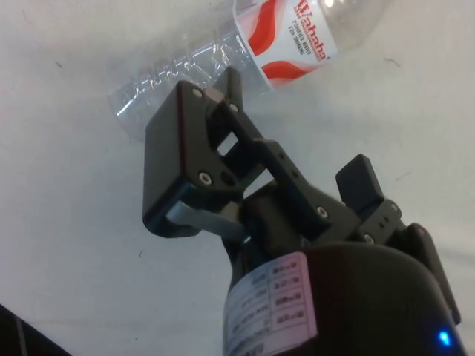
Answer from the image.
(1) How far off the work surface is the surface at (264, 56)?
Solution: 6.3 cm
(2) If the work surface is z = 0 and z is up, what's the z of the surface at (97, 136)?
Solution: 0.0 cm
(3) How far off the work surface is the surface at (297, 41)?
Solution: 6.3 cm
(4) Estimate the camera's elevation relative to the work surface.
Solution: 31.7 cm
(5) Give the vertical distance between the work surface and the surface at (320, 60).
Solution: 6.1 cm
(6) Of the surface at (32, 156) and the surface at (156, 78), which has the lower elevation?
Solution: The surface at (32, 156)
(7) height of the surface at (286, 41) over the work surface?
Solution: 6.2 cm
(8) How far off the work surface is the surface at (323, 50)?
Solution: 6.2 cm
